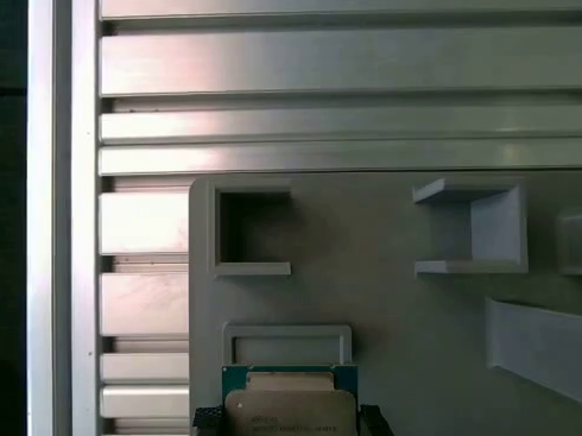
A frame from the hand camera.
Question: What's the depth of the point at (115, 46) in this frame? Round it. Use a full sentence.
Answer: Relative to the camera, the point at (115, 46) sits at a depth of 9 inches.

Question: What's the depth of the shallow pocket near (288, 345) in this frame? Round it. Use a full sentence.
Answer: Relative to the camera, the shallow pocket near (288, 345) sits at a depth of 8 inches.

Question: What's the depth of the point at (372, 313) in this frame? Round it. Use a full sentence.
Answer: Relative to the camera, the point at (372, 313) sits at a depth of 9 inches.

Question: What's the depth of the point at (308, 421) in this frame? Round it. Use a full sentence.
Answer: Relative to the camera, the point at (308, 421) sits at a depth of 6 inches.

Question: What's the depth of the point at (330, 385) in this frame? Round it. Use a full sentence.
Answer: Relative to the camera, the point at (330, 385) sits at a depth of 6 inches.

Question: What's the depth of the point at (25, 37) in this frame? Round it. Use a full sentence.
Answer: Relative to the camera, the point at (25, 37) sits at a depth of 44 inches.

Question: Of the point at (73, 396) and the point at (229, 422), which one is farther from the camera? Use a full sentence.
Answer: Of the point at (229, 422) and the point at (73, 396), the one farther from the camera is the point at (73, 396).

